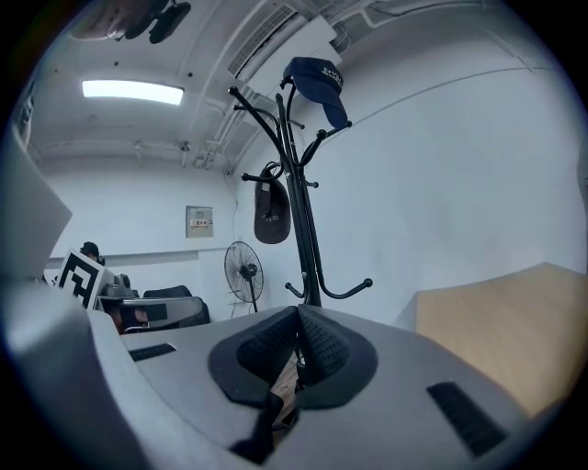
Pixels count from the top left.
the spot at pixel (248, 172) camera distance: 244.0 cm
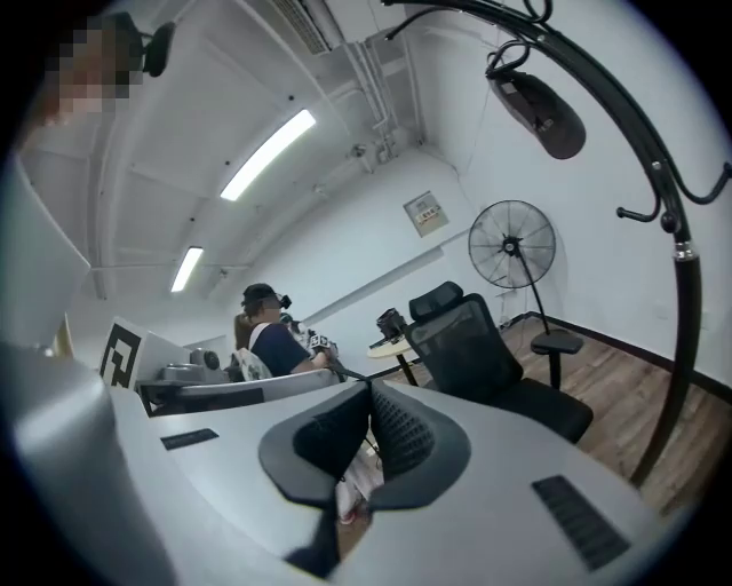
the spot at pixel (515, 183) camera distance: 121.0 cm
